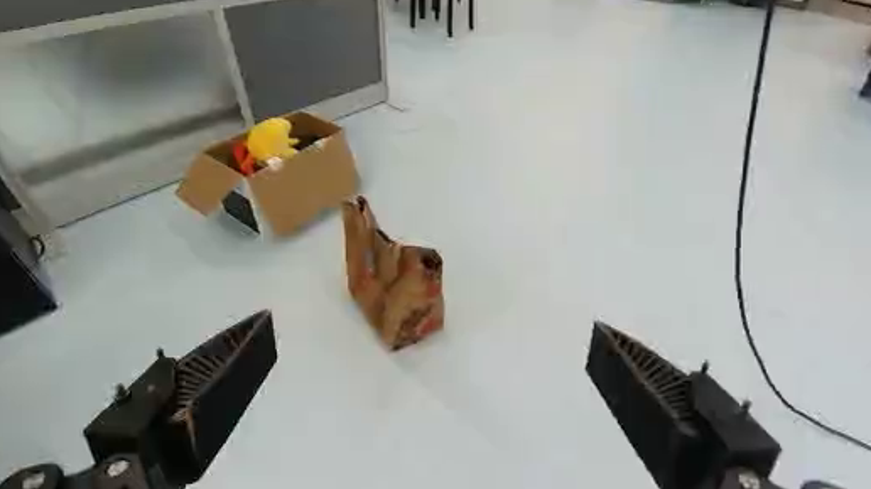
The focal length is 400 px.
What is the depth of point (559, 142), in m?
2.112
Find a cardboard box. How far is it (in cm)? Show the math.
Pixel: (286, 196)
Opposite edges: (198, 210), (351, 150)
Size in the image = √((351 - 198)² + (210 - 150)²) = 164 px
Actual size ≈ 57.6 cm
Distance from the camera = focal length × actual size / size in the image = 400 × 57.6 / 164 = 140.5 cm
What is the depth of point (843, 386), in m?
1.069
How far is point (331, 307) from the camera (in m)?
1.270
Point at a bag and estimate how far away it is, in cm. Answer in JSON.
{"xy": [394, 279], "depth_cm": 105.9}
